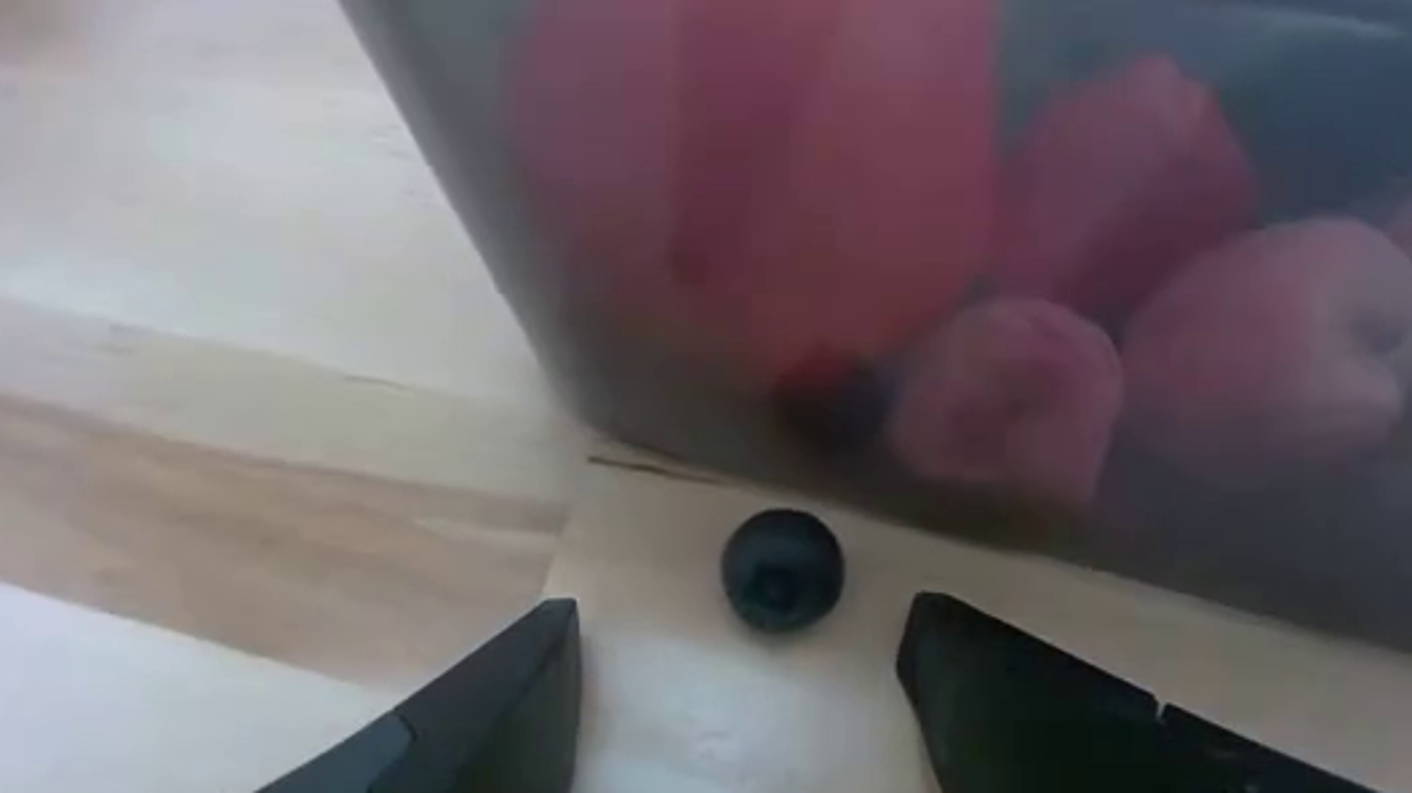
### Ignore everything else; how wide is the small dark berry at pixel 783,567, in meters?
0.015 meters.

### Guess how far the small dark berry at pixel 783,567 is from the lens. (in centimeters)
10.6 centimeters.

